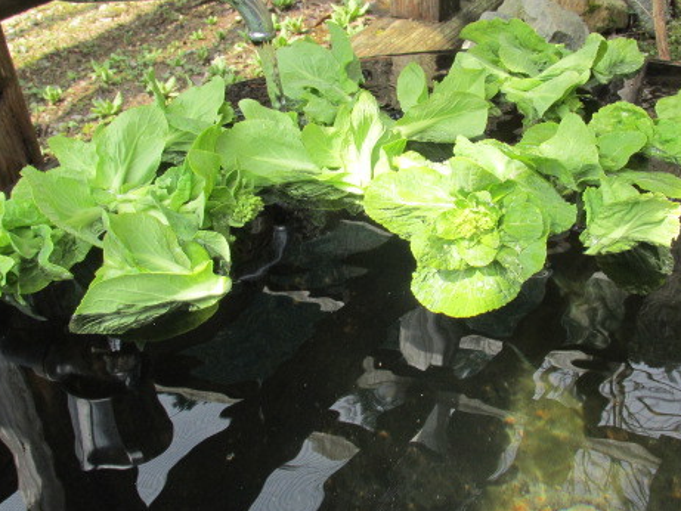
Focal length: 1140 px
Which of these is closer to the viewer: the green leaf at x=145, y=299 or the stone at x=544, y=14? The green leaf
